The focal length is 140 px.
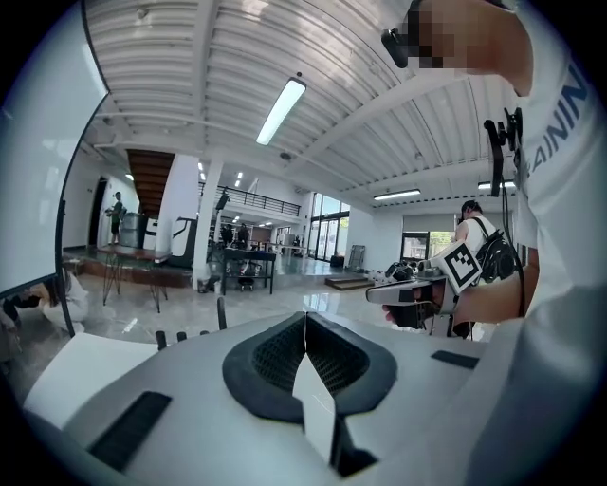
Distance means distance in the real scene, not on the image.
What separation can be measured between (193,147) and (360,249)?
5.753 m

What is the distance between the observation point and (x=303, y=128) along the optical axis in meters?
1.940

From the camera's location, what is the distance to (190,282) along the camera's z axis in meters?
2.299

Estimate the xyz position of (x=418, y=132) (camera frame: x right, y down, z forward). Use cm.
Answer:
(166.9, -162.5, 145.0)

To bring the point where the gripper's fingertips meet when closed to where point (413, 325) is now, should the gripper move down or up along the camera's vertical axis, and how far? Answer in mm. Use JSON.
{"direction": "down", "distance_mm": 97}

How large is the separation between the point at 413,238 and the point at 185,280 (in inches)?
251.97

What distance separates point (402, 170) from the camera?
2.540 meters

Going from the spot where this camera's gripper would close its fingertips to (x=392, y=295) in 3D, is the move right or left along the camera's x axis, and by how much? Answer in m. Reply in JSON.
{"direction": "right", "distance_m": 0.133}

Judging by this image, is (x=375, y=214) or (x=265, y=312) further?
(x=375, y=214)

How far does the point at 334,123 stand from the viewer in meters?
1.757

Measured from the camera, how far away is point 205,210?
2457 mm

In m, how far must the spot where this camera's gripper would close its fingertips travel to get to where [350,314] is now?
2.725

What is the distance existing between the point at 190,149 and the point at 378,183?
434.5 cm

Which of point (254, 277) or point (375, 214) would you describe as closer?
point (254, 277)

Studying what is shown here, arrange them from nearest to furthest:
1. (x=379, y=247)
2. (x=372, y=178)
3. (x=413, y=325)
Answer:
(x=413, y=325) < (x=372, y=178) < (x=379, y=247)

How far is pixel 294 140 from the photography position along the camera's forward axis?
225.0cm

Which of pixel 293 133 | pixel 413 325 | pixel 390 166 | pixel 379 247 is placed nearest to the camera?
pixel 413 325

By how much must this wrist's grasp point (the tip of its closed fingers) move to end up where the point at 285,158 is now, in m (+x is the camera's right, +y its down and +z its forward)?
(-0.353, -1.520, 2.165)

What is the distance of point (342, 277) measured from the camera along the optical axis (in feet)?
14.739

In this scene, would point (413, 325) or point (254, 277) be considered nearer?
point (413, 325)

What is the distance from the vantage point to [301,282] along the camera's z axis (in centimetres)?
384.3

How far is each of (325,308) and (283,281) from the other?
53.86 inches

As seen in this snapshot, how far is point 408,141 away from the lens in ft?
5.644

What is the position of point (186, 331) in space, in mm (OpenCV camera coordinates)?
(-1334, 1000, 1186)

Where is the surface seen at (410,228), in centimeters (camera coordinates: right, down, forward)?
(366.2, -51.6, 432.5)

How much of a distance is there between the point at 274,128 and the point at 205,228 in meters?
2.167

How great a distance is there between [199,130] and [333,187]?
3.606m
